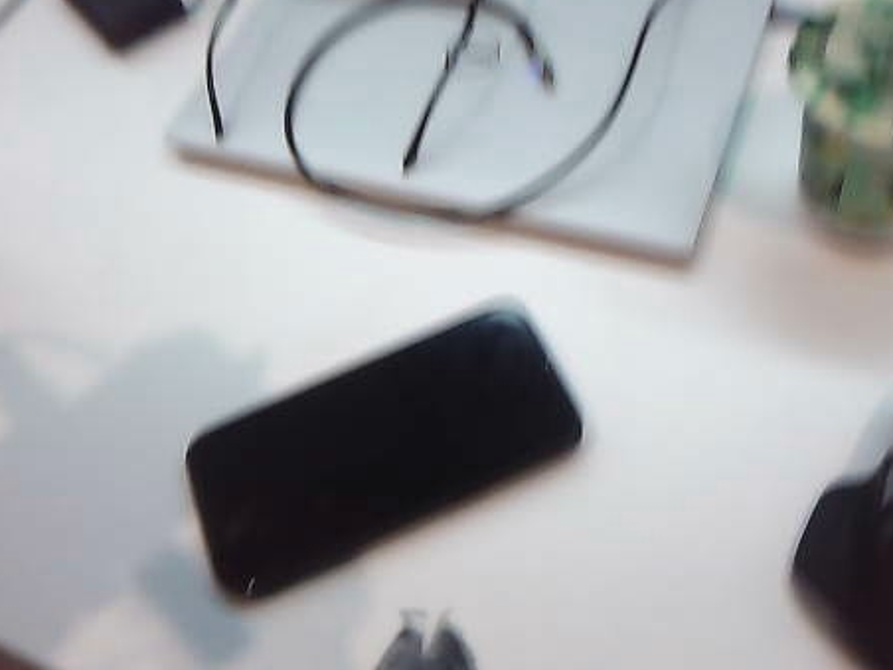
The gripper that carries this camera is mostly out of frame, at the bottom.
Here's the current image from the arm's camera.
fingertip advance needed to reach the phone near (380, 447): 22.7 cm
the phone near (380, 447) left or right of hand: left
